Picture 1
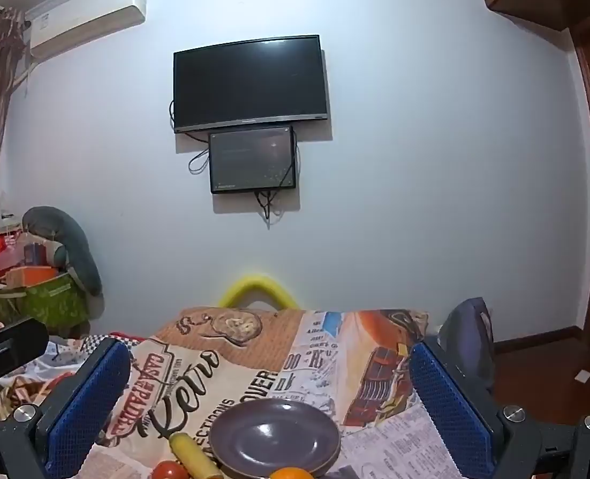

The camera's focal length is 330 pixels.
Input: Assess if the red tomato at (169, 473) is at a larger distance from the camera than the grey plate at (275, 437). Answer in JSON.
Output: {"estimate": false}
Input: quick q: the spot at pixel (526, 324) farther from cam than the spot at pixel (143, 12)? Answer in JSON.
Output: {"estimate": true}
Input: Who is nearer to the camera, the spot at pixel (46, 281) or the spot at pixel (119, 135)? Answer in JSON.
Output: {"estimate": "spot at pixel (46, 281)"}
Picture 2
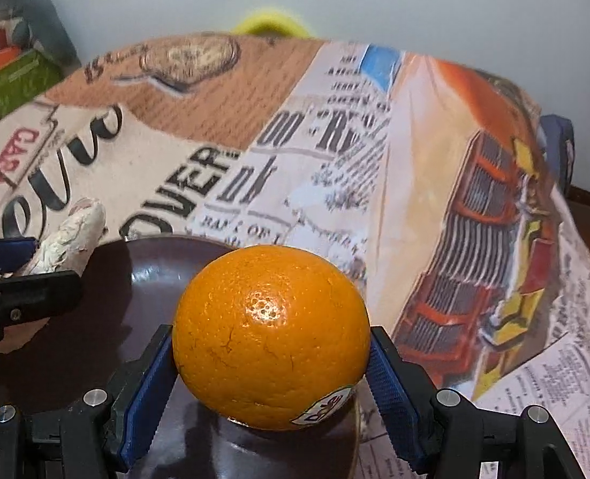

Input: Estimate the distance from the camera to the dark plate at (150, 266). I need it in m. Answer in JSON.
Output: {"estimate_m": 0.17}
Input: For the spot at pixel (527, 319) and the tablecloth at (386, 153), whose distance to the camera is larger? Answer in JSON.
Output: {"estimate": "tablecloth at (386, 153)"}
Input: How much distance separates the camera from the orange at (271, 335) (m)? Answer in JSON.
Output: {"estimate_m": 0.08}
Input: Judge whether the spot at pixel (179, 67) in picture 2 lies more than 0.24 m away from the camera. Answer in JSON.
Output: {"estimate": true}
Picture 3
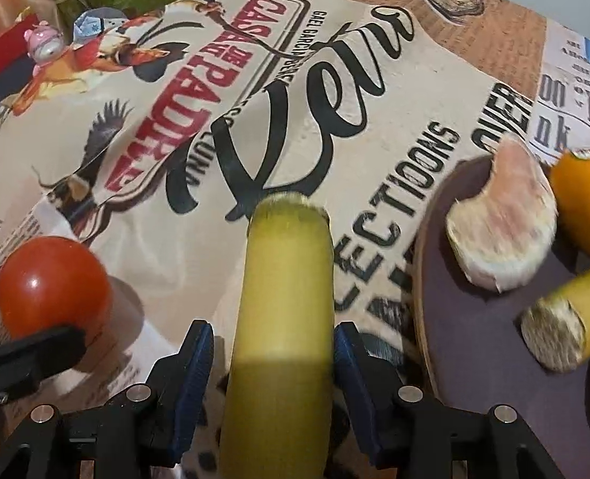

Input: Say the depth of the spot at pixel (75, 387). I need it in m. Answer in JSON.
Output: {"estimate_m": 0.11}
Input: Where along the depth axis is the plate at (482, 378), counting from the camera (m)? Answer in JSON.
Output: {"estimate_m": 0.11}
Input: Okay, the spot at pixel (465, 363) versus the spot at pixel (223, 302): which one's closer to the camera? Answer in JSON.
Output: {"estimate": "spot at pixel (465, 363)"}
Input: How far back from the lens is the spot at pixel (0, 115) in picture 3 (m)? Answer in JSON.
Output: {"estimate_m": 0.50}
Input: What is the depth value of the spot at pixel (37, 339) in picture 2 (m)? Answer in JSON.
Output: {"estimate_m": 0.14}
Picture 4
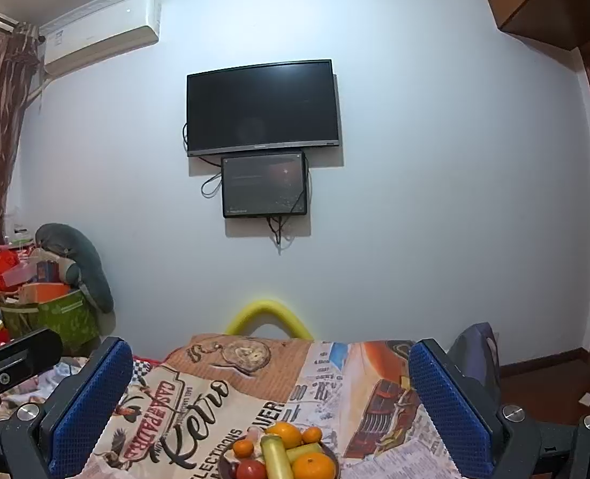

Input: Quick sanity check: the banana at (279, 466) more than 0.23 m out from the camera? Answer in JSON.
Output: {"estimate": true}
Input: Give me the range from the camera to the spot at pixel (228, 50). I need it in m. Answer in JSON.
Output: {"estimate_m": 1.52}
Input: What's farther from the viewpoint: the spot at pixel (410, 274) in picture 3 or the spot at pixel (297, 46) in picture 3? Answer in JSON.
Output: {"estimate": "spot at pixel (297, 46) in picture 3"}
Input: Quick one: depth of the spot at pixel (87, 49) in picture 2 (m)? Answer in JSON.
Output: {"estimate_m": 1.05}
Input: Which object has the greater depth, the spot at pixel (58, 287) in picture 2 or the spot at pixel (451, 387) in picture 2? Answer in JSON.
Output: {"estimate": "spot at pixel (451, 387) in picture 2"}
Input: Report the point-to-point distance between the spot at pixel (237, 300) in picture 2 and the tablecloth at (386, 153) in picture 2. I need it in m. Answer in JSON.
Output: {"estimate_m": 0.21}
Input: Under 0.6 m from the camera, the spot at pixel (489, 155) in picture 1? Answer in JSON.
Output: {"estimate": false}
